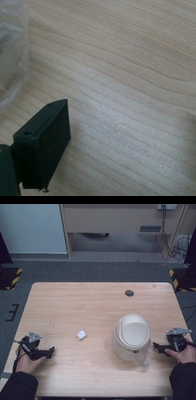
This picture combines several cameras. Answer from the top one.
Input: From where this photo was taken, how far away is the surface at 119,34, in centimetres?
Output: 13.7
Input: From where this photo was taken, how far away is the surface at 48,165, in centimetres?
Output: 7.1
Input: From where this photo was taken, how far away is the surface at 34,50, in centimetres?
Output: 14.1
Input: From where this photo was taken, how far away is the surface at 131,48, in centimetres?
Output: 13.1
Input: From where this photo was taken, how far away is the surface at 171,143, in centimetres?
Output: 10.0
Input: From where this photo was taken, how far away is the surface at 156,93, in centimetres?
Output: 11.4
